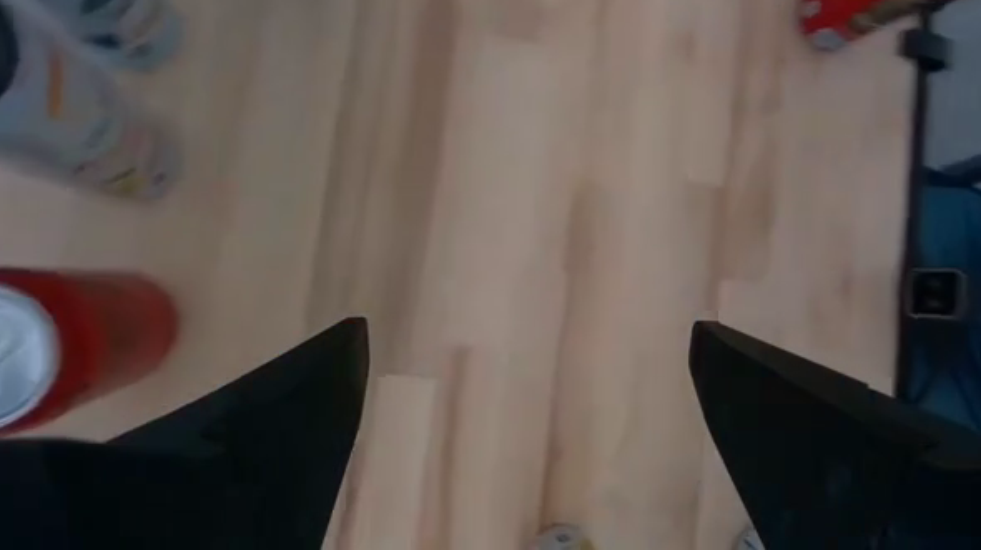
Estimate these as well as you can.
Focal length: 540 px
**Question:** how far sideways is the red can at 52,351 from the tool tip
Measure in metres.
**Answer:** Left by 0.172 metres

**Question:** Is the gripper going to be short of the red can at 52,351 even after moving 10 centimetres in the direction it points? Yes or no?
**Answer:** No

